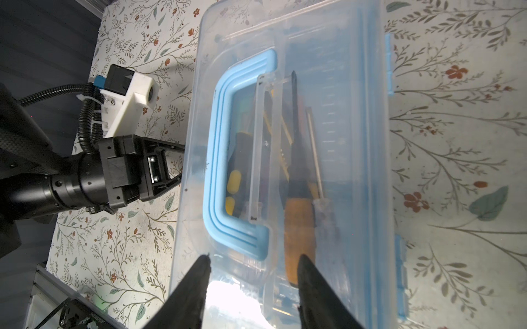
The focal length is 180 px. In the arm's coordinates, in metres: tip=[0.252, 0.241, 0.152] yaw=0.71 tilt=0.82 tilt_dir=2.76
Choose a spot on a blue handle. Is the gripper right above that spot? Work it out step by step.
Blue handle: pixel (238, 231)
Spot straight below the gripper: (305, 232)
Error right in the image ≈ -0.026 m
Error up in the image ≈ 0.012 m
Image right, in the arm's axes = (cos(yaw), sin(yaw)) = (cos(0.71), sin(0.71)) = (0.758, 0.652)
Image up, in the arm's axes = (-sin(yaw), cos(yaw)) = (-0.652, 0.758)
Move = error right × image right + error up × image up = -0.026 × (0.758, 0.652) + 0.012 × (-0.652, 0.758) = (-0.028, -0.008) m
New position = tip + move = (0.252, 0.241) + (-0.028, -0.008) = (0.224, 0.233) m
Length of the move = √((-0.028)² + (-0.008)²) = 0.029 m
Lined up (within 0.02 m)? 0.029 ≥ 0.02, so no
